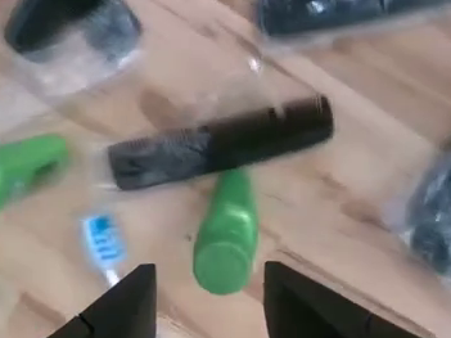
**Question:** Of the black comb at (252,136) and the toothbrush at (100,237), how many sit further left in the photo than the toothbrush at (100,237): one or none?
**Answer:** none

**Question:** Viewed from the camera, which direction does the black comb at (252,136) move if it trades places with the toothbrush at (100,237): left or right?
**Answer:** left

